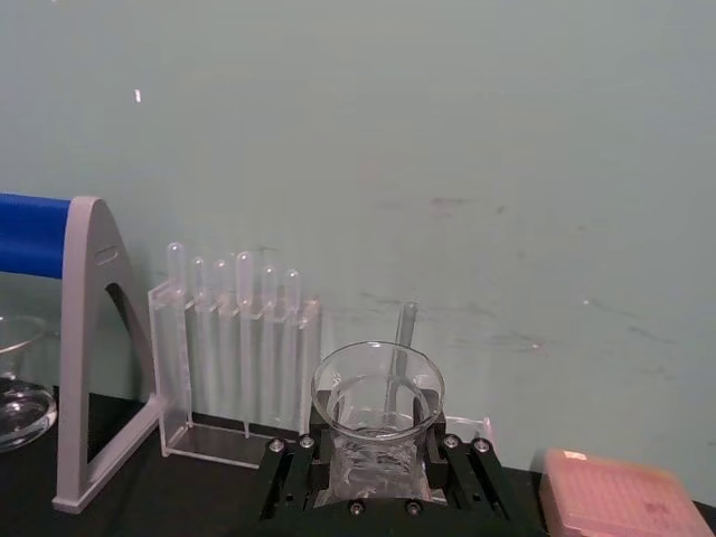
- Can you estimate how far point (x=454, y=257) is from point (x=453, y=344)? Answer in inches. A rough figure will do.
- Approximately 4 inches.
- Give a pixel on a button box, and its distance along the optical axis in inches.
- There isn't a button box in this view.
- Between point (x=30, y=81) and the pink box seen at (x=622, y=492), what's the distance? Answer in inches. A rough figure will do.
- 27 inches
